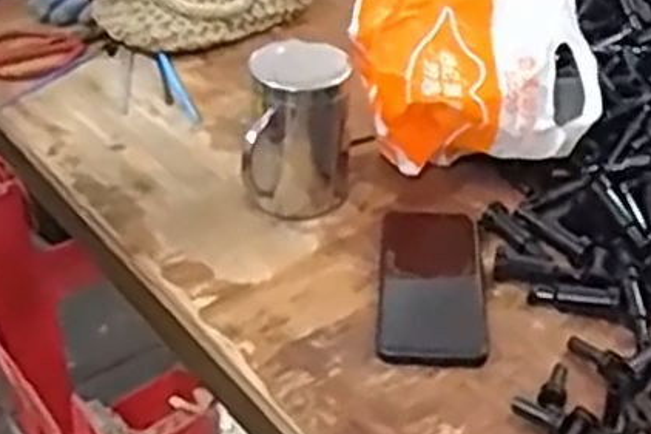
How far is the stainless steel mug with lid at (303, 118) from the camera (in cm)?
80.2
